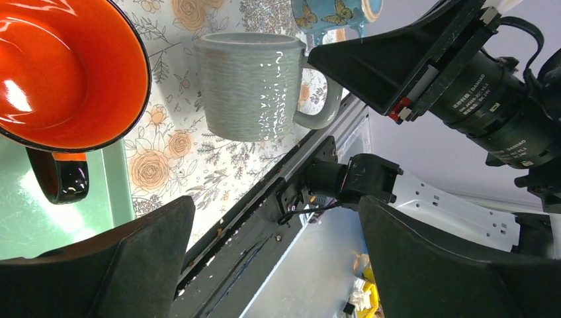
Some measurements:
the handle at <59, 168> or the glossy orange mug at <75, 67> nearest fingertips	The handle.
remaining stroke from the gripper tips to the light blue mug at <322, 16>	35.1 centimetres.
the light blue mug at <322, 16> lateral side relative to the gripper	Right.
